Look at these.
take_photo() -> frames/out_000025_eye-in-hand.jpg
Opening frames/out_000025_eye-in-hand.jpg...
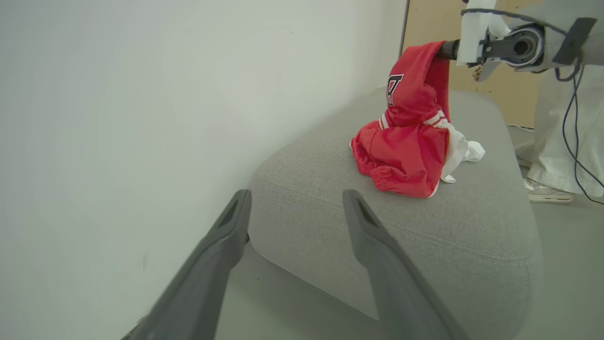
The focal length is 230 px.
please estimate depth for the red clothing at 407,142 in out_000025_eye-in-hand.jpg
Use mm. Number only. 353
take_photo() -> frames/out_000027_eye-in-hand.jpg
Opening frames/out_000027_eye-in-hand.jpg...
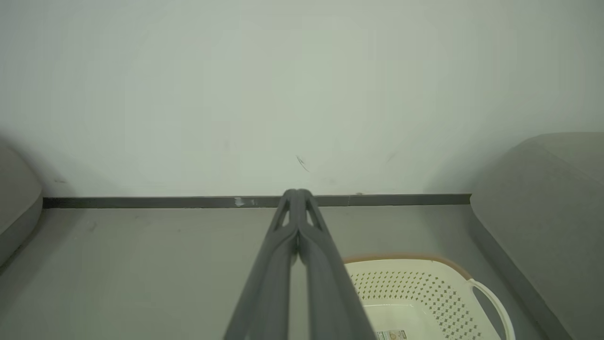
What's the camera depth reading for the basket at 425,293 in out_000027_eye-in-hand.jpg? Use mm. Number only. 466
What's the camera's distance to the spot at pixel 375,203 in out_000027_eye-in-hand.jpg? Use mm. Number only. 743
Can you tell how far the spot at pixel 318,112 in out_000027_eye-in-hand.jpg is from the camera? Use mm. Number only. 559
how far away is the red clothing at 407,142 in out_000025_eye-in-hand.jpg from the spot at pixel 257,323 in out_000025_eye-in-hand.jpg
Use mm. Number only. 514
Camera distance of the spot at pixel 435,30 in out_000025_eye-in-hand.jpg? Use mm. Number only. 1521
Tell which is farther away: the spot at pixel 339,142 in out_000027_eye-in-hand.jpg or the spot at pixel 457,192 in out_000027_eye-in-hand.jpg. spot at pixel 457,192 in out_000027_eye-in-hand.jpg
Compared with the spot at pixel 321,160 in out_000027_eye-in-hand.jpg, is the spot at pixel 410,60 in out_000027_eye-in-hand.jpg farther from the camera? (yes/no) no
